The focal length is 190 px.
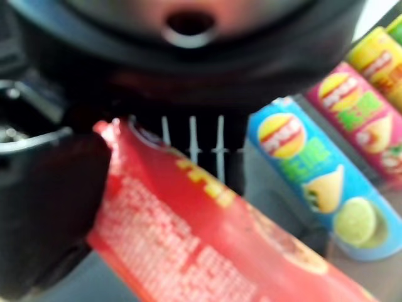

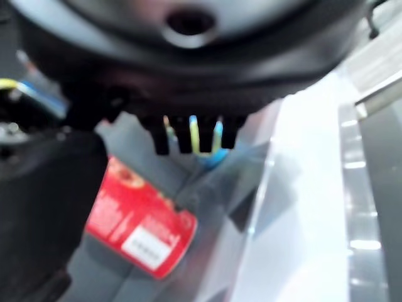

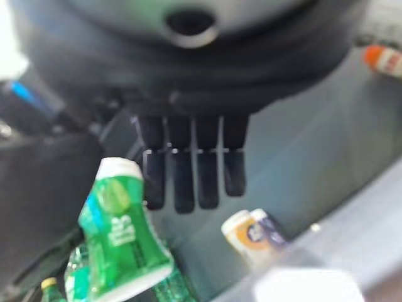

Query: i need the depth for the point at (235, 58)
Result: 4.9 cm
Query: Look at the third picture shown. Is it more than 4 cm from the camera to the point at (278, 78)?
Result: Yep
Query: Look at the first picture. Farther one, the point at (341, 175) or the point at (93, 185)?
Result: The point at (341, 175)
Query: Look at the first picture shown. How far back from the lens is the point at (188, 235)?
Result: 7.6 cm
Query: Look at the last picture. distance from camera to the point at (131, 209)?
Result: 9.7 cm
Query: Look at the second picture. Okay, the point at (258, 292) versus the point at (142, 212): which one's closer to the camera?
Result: The point at (258, 292)
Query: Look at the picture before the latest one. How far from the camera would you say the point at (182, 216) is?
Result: 18.0 cm
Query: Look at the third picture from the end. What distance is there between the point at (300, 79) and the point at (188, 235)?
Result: 6.7 cm
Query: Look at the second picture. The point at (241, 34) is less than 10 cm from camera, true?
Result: Yep
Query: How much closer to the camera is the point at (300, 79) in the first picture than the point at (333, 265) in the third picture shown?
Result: 2.2 cm
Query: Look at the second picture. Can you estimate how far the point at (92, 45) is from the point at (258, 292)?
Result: 11.0 cm
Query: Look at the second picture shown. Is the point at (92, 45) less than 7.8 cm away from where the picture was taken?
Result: Yep
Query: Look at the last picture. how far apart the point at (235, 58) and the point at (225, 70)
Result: 0.4 cm
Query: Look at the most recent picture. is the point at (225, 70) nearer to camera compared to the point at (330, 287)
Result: Yep
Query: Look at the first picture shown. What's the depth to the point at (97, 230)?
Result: 8.2 cm
